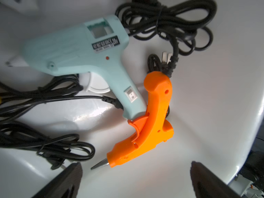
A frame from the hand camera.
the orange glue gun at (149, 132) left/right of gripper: right
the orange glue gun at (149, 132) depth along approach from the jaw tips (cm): 5.2
